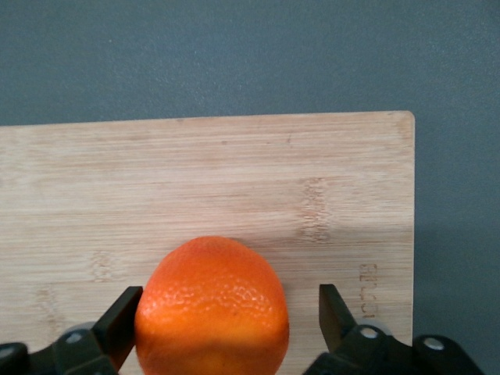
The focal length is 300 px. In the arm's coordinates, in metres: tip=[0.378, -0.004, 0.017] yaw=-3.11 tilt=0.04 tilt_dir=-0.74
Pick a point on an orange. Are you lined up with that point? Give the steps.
Orange: pixel (210, 308)
Spot straight below the gripper: (233, 305)
Offset right in the image ~ -0.004 m
Offset up in the image ~ 0.019 m
Image right, in the arm's axes = (cos(yaw), sin(yaw)) = (cos(-3.11), sin(-3.11)) = (-1.000, -0.032)
Image up, in the arm's axes = (-sin(yaw), cos(yaw)) = (0.032, -1.000)
Move = offset right * image right + offset up * image up = -0.004 * (-1.000, -0.032) + 0.019 * (0.032, -1.000) = (0.005, -0.019) m
Target = tip + move = (0.378, -0.004) + (0.005, -0.019) = (0.383, -0.023) m
Length of the move = sqrt(0.005**2 + (-0.019)**2) = 0.01965 m
Lined up (within 0.02 m)? 0.01965 < 0.02, so yes
